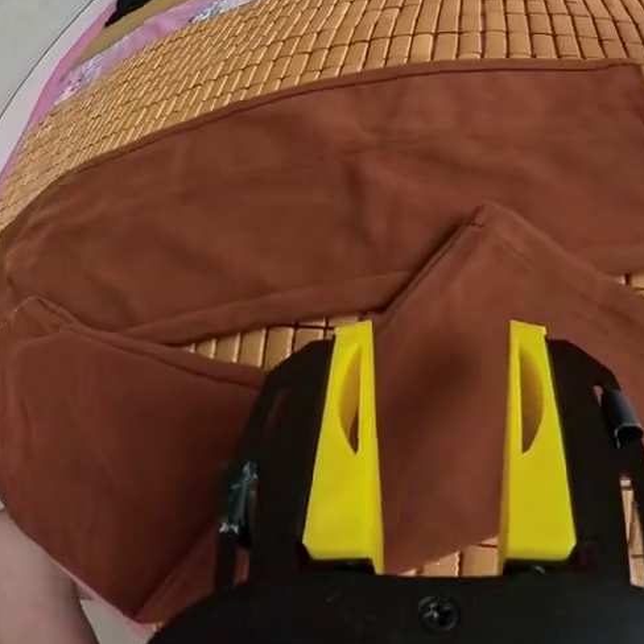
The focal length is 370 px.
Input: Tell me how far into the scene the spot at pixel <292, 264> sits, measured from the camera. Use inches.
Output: 10.5 inches
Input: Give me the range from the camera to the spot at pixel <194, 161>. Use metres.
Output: 0.364 metres
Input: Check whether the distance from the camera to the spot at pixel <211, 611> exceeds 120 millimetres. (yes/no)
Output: no
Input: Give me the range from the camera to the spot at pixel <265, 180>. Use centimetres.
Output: 30.5 centimetres
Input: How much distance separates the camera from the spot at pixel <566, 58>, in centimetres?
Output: 22.4 centimetres
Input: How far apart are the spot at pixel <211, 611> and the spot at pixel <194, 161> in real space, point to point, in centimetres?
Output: 39.3 centimetres
